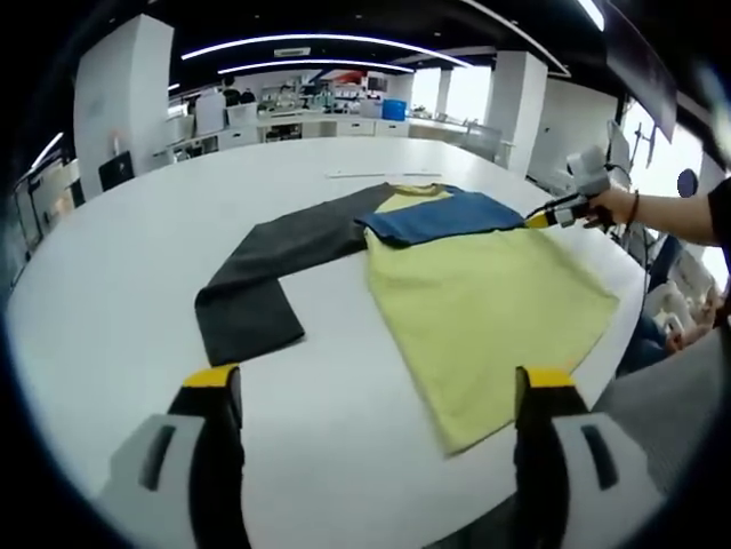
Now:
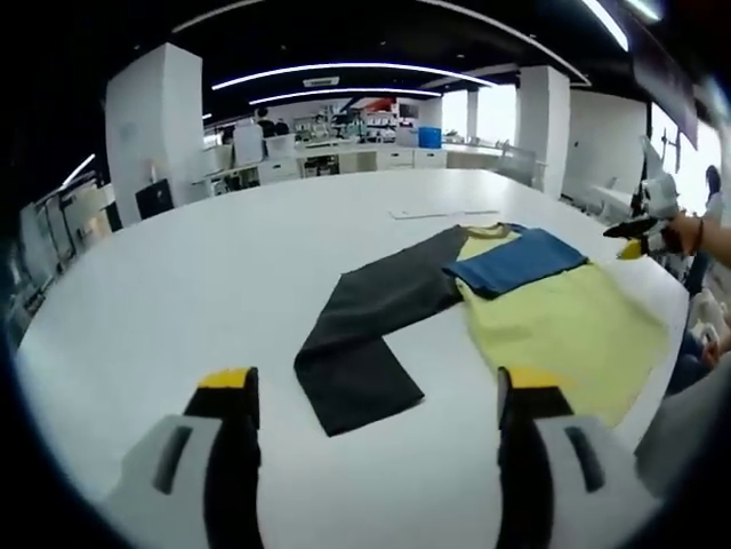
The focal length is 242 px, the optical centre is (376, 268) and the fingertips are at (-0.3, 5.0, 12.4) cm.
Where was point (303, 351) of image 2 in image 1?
[204, 289]
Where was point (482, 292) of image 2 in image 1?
[390, 241]
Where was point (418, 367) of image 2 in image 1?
[306, 308]
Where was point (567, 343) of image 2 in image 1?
[483, 299]
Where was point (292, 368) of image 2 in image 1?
[194, 306]
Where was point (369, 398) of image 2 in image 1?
[254, 334]
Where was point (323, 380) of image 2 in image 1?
[217, 316]
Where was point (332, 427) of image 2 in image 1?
[217, 358]
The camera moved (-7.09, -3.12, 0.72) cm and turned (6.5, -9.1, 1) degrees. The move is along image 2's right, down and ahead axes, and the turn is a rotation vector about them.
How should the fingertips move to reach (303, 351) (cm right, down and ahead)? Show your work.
Match in image 1: (204, 289)
Lens distortion: too large to triangulate
Depth by eye ≈ 21.9 cm
Right of the camera ≈ -7.1 cm
Down from the camera ≈ 8.1 cm
Offset = (right, down, depth) - fingertips = (-7.1, 8.1, 21.9) - (-0.3, 5.0, 12.4) = (-6.8, 3.1, 9.5) cm
Would the fingertips close on that exact spot? no
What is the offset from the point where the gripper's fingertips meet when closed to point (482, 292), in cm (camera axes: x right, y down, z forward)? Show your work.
Match in image 1: (390, 241)
Lens distortion: too large to triangulate
Depth by eye ≈ 29.1 cm
Right of the camera ≈ 13.8 cm
Down from the camera ≈ 3.1 cm
Offset = (right, down, depth) - fingertips = (13.8, 3.1, 29.1) - (-0.3, 5.0, 12.4) = (14.1, -1.9, 16.7) cm
Would the fingertips close on that exact spot? no
